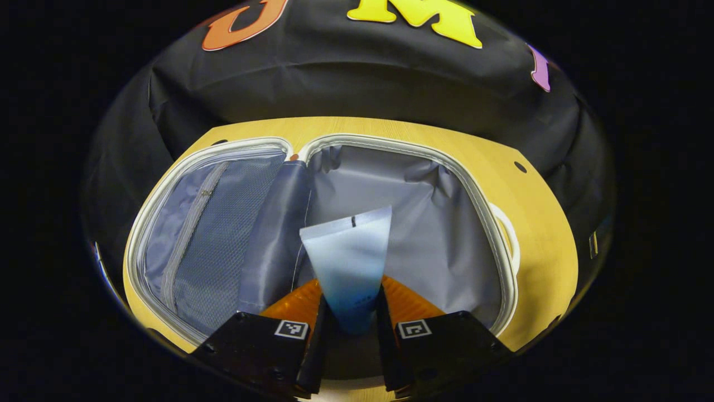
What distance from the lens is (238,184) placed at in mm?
173

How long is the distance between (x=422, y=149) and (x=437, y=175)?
0.148 feet

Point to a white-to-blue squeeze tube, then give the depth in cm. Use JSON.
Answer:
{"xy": [348, 257], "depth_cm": 8.4}

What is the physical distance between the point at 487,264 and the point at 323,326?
0.505 ft

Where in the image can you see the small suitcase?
[505, 279]

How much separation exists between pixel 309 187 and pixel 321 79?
0.330 metres

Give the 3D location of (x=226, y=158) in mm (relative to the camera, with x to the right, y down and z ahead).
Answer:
(-179, -69, 191)

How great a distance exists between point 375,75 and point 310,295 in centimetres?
45.5

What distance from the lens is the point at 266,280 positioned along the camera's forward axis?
0.310 ft

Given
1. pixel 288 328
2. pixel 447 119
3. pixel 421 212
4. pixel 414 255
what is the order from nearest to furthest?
pixel 288 328
pixel 414 255
pixel 421 212
pixel 447 119

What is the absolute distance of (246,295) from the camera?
84mm

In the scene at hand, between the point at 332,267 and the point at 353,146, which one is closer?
the point at 332,267

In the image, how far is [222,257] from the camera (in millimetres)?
117

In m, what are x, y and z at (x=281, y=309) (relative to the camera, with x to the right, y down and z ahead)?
(-0.044, 0.072, 0.081)

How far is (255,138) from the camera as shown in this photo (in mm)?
196

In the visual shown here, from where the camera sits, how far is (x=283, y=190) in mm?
145

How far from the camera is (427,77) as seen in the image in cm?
29.2

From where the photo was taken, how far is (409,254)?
0.595 ft

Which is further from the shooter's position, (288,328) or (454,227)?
(454,227)
